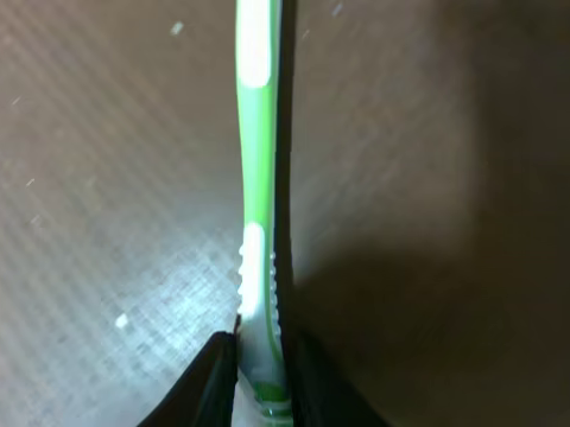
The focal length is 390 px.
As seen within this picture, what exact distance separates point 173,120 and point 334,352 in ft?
0.240

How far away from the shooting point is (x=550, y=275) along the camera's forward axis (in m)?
0.091

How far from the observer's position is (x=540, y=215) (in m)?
0.091

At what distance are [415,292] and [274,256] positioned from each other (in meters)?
0.035

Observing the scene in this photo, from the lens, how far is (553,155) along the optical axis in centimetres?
9.0

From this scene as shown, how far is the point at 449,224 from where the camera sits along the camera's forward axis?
0.306 ft

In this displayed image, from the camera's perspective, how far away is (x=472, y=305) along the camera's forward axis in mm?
93

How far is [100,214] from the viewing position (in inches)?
4.11

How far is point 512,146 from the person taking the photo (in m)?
0.091

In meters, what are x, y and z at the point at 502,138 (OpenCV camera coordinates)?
(0.049, -0.017, 0.091)

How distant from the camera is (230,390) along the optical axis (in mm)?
87

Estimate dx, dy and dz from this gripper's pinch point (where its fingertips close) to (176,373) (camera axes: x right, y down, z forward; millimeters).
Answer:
(-22, 10, 8)

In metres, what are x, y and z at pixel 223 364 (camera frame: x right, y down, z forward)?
(-0.012, 0.030, 0.076)

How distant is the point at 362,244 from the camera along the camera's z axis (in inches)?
3.77

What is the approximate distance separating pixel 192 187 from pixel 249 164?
19 millimetres

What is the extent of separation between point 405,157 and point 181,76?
0.200ft

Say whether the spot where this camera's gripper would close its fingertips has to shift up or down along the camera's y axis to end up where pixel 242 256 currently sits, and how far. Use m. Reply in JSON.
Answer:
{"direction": "up", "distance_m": 0.023}

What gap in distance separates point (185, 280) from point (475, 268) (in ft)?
0.235

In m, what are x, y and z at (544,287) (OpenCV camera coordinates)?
(0.059, 0.017, 0.091)

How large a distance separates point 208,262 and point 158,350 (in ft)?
0.094

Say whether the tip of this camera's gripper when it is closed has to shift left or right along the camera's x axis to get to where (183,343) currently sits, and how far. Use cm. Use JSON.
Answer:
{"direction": "left", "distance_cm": 1.9}

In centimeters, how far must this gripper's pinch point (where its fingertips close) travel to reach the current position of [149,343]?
3.1
